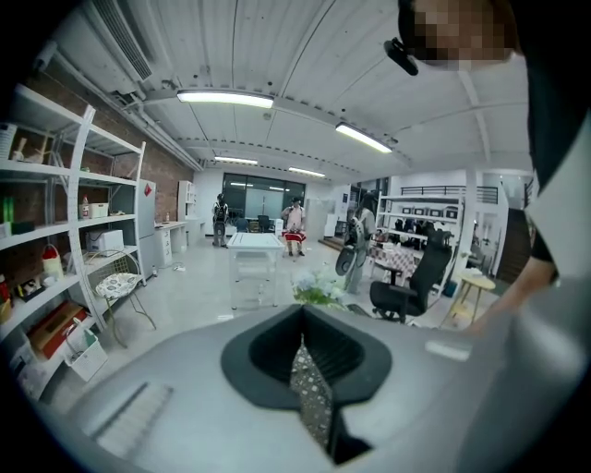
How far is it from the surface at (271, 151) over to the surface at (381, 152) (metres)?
2.83
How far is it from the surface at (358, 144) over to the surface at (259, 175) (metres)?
3.50
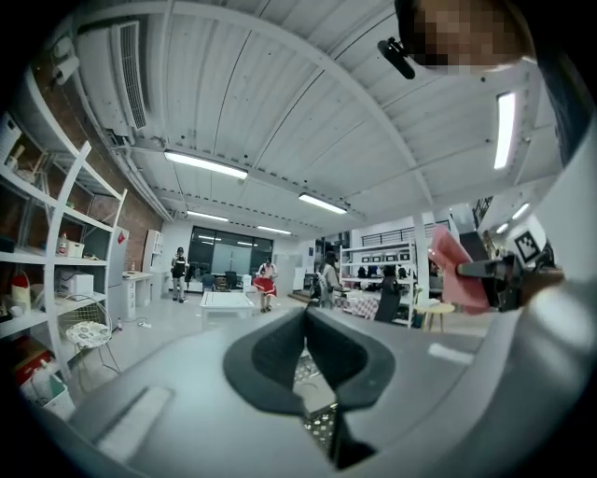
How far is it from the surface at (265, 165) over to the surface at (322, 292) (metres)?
2.26
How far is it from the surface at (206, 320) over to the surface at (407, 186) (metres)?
3.99
